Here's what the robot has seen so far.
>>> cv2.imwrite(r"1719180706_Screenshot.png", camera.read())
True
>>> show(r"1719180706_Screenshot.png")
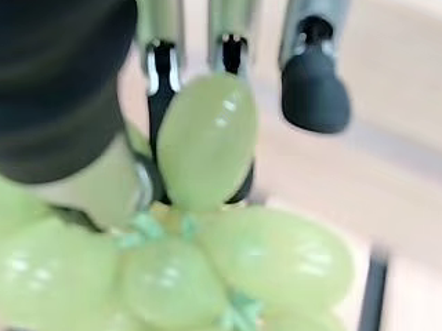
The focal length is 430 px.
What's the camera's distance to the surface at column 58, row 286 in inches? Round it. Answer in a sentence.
Seen from the camera, the surface at column 58, row 286 lies at a depth of 5 inches.

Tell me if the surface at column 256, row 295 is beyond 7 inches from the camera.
no

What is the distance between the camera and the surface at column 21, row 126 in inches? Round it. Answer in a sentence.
Along the camera's viewing axis, the surface at column 21, row 126 is 2 inches out.

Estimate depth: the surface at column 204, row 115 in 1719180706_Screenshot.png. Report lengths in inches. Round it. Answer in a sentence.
The surface at column 204, row 115 in 1719180706_Screenshot.png appears at a camera distance of 5 inches.

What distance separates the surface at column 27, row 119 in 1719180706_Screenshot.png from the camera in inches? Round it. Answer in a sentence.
The surface at column 27, row 119 in 1719180706_Screenshot.png is at a depth of 2 inches.

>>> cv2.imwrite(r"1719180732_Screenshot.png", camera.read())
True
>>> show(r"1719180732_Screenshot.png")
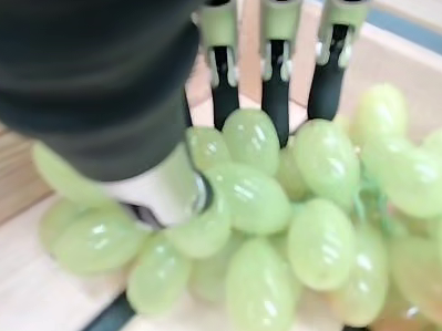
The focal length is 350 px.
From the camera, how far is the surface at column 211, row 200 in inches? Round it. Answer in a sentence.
Seen from the camera, the surface at column 211, row 200 lies at a depth of 4 inches.

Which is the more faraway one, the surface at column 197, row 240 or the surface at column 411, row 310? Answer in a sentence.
Between the surface at column 197, row 240 and the surface at column 411, row 310, the more distant from the lens is the surface at column 411, row 310.

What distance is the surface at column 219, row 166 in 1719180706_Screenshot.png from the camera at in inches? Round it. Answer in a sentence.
The surface at column 219, row 166 in 1719180706_Screenshot.png sits 5 inches from the camera.

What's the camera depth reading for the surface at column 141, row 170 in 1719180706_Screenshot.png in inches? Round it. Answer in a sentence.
The range from the camera to the surface at column 141, row 170 in 1719180706_Screenshot.png is 5 inches.

